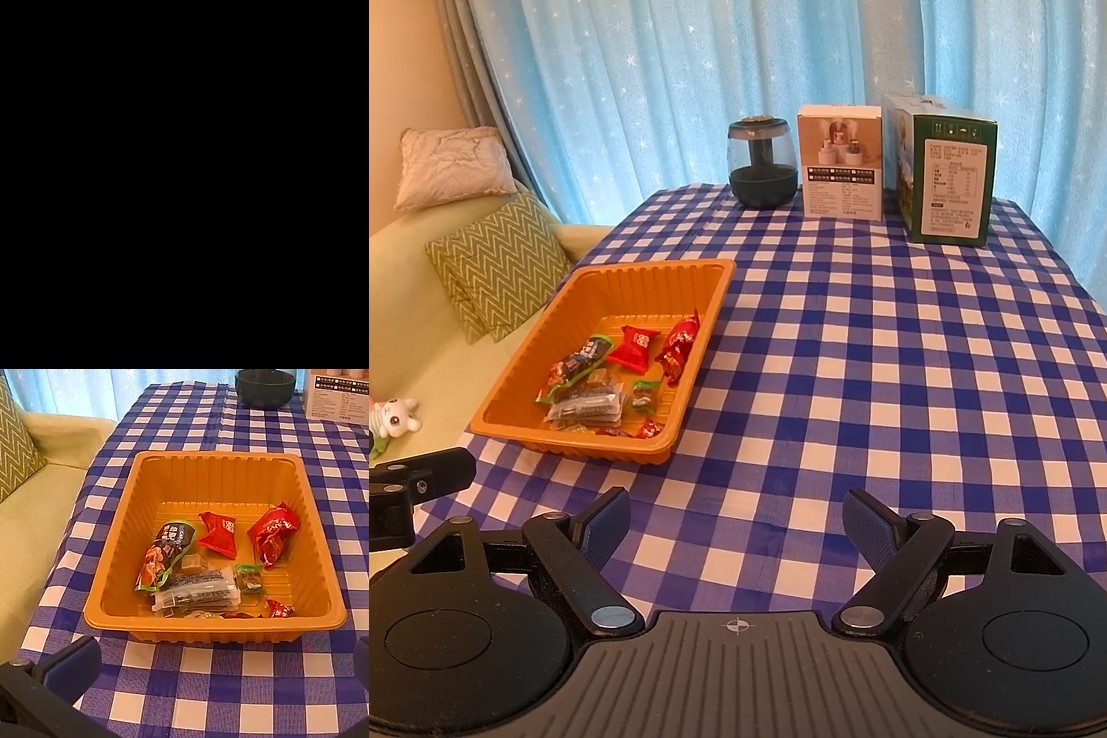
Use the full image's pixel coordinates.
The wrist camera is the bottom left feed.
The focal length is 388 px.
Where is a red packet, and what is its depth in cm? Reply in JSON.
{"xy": [218, 534], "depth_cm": 44.5}
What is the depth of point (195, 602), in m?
0.38
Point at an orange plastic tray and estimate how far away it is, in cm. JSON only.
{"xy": [218, 466], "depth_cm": 50.1}
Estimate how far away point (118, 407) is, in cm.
122.9
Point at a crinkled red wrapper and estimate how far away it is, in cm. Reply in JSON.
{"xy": [274, 534], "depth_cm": 43.0}
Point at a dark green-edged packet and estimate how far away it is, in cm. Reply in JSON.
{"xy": [163, 555], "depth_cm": 40.3}
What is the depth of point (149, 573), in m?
0.39
